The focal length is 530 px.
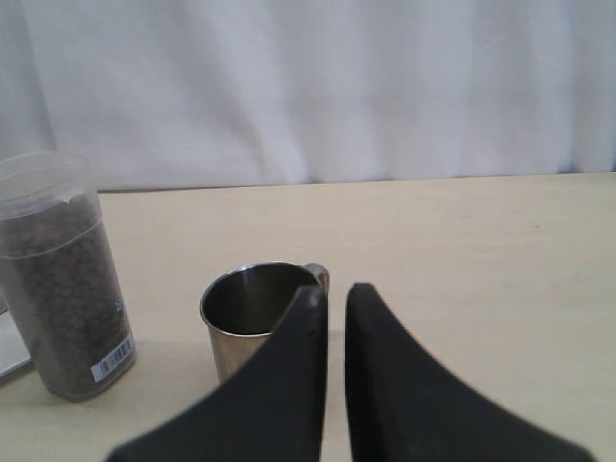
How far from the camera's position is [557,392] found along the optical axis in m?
0.364

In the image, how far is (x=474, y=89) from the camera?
596mm

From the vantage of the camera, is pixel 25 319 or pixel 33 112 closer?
pixel 25 319

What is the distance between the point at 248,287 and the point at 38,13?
1.505ft

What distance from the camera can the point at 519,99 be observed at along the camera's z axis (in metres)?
0.595

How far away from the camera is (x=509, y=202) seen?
0.612 meters

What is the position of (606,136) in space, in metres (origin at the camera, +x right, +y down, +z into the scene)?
(0.347, -0.109, 0.609)

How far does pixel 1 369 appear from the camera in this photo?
442 millimetres

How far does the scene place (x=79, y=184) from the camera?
359 millimetres

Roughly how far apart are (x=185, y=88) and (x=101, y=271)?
33.0cm

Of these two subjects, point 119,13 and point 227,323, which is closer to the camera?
point 227,323

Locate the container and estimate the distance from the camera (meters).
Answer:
[60, 276], 0.365 meters

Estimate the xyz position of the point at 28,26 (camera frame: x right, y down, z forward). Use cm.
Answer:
(-33.2, -24.4, 62.9)

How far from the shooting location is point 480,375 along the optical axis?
15.14 inches

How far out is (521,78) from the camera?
1.908 ft

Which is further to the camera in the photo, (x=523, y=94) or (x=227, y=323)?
(x=523, y=94)

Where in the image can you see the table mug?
(258, 326)

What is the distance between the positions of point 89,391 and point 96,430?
3.2cm

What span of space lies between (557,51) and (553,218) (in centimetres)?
18.0
